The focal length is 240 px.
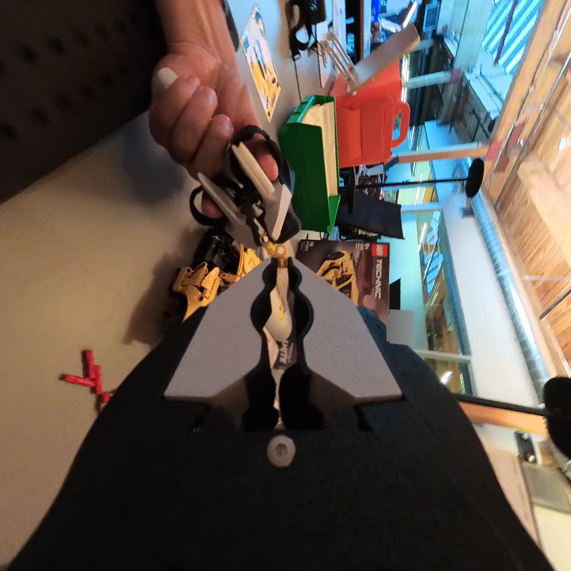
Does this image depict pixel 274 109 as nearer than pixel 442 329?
Yes

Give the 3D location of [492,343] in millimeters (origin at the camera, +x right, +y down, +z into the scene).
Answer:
(2981, 827, 3442)

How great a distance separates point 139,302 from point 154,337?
1.73 inches

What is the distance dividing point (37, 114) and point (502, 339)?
15.457 ft

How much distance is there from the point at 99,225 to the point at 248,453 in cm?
22.6

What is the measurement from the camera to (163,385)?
6.6 centimetres

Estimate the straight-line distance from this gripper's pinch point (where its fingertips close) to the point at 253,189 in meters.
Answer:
0.084

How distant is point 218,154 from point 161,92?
0.057 m

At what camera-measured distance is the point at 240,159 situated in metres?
0.170

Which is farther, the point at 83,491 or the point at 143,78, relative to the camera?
the point at 143,78

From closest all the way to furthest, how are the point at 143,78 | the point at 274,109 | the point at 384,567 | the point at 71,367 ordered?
the point at 384,567
the point at 71,367
the point at 143,78
the point at 274,109

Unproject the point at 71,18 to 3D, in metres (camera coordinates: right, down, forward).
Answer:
(-0.140, -0.174, 0.156)

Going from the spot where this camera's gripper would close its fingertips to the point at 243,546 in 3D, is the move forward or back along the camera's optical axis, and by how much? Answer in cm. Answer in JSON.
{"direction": "back", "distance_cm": 11.4}

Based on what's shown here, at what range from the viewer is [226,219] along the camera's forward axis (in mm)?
216

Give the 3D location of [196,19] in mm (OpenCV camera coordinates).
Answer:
(-72, -216, 195)

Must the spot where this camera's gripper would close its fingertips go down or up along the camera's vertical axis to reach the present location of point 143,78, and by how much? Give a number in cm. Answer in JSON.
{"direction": "up", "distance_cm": 16.4}

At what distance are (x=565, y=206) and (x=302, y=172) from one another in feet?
14.722

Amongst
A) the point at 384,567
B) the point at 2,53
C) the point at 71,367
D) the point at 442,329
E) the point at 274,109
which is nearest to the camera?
the point at 384,567

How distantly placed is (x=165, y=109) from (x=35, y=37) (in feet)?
0.229

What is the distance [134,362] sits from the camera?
0.237 meters

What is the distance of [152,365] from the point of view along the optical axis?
0.237 ft

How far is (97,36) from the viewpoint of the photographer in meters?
0.171

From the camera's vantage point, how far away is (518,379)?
3.101 m

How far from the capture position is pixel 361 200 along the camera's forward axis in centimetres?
157.2

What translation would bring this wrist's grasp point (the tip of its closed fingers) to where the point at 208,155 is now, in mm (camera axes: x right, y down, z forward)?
(-62, -90, 42)

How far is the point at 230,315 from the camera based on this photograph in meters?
0.091

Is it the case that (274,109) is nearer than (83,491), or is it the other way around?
(83,491)
